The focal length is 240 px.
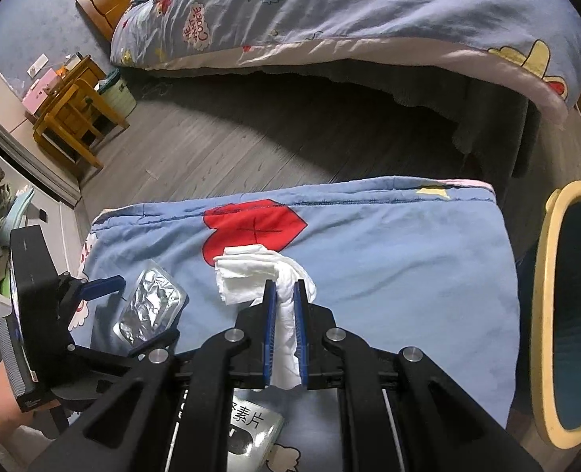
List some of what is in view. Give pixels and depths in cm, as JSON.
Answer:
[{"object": "blue cartoon-print quilt", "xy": [407, 256], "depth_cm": 16.0}, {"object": "grey wood floor", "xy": [229, 148], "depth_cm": 61.9}, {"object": "crumpled white tissue", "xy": [248, 273], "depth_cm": 15.0}]

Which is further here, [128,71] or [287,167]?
[128,71]

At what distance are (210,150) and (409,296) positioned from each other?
2.123 feet

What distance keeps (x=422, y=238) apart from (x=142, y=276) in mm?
259

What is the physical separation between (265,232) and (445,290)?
0.475 feet

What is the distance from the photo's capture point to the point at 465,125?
0.867 feet

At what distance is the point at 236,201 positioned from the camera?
8.42 inches

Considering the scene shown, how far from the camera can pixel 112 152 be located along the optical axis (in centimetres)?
90.3

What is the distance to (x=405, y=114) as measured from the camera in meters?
0.508

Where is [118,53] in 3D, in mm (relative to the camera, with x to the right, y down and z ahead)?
(-989, -1051, 833)

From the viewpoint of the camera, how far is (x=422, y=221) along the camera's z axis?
0.165 metres

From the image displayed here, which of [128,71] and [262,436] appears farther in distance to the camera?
[128,71]

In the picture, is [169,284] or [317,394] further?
[169,284]

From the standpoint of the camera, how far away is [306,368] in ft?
0.222

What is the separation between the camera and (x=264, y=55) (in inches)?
15.32

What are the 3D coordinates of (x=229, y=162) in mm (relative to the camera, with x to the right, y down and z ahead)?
(-157, -188, 595)

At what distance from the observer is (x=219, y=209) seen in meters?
0.212

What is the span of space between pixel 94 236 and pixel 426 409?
0.394 meters
